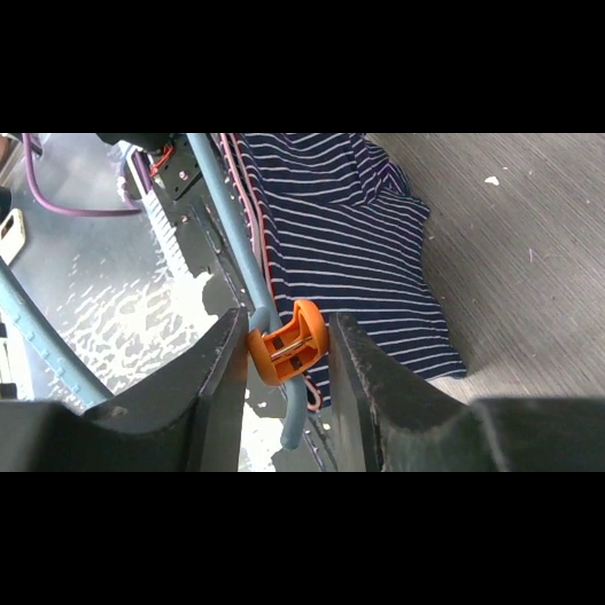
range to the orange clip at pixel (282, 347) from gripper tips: 8 millimeters
